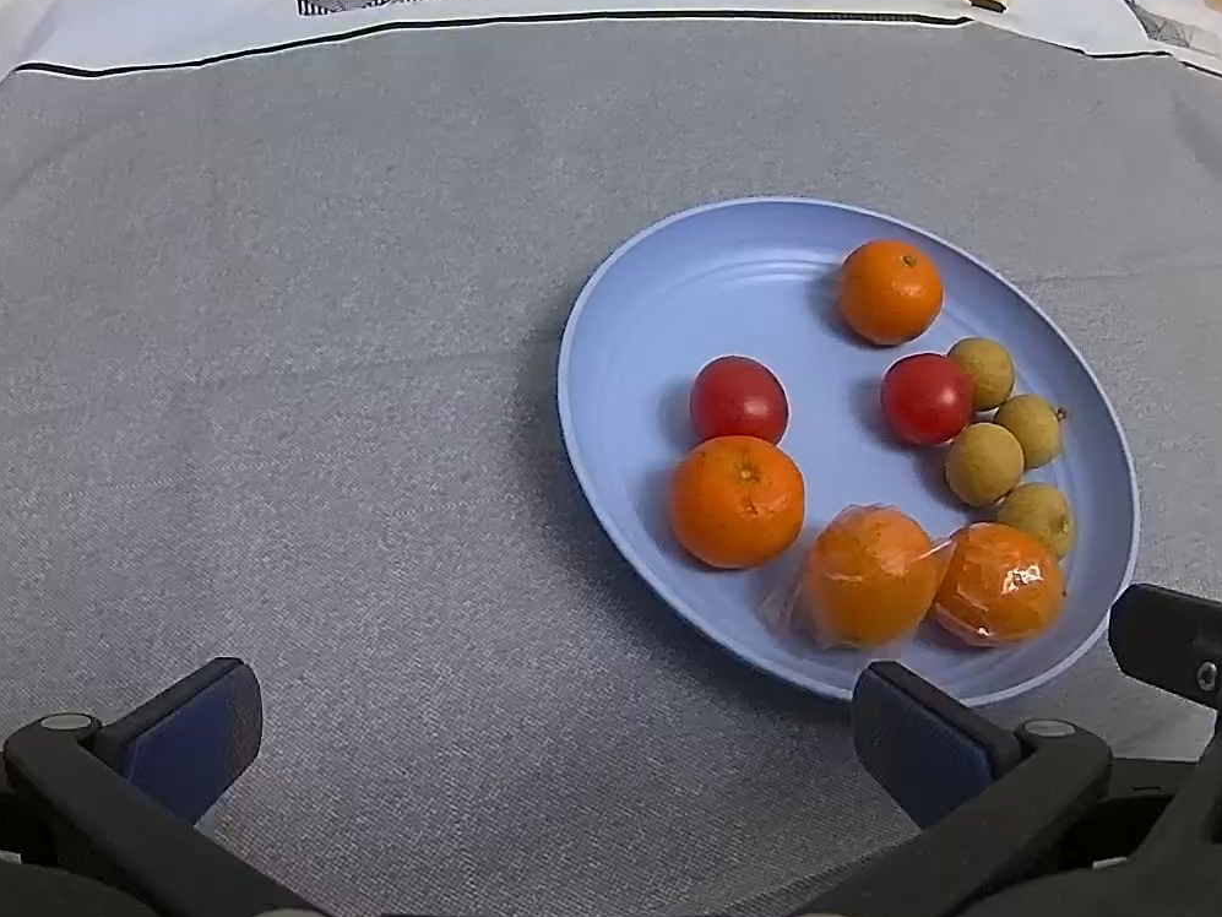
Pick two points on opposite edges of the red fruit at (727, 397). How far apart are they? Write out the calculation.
True size ≈ 3.0 cm
Edges: (690, 396), (786, 401)
Size in the image = √((786 − 690)² + (401 − 396)²) = 96 px
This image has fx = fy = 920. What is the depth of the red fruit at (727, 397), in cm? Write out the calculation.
Depth = focal length × true size ÷ size in the image = 920 × 3.0 ÷ 96 = 28.8 cm
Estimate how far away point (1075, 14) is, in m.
0.546
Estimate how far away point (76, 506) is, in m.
0.256
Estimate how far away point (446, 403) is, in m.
0.297
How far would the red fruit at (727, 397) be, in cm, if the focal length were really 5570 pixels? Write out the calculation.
Depth = focal length × true size ÷ size in the image = 5570 × 3.0 ÷ 96 = 174.1 cm
